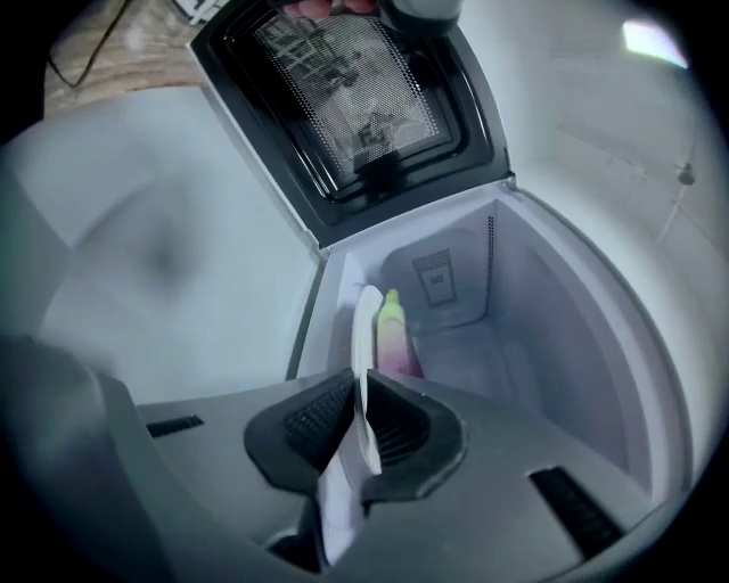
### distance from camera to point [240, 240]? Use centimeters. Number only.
13

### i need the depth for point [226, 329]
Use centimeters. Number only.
10

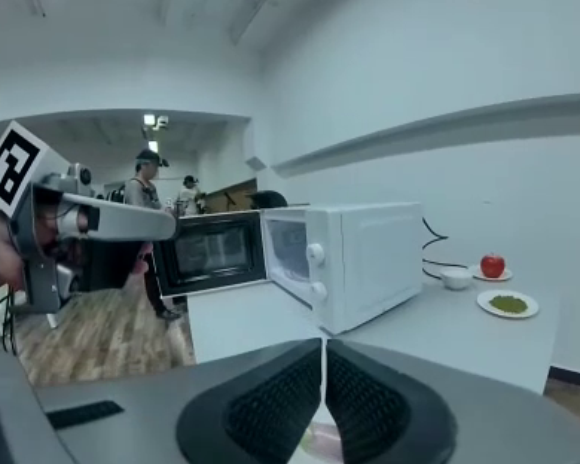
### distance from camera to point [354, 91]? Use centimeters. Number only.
151

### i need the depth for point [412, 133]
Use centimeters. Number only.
129

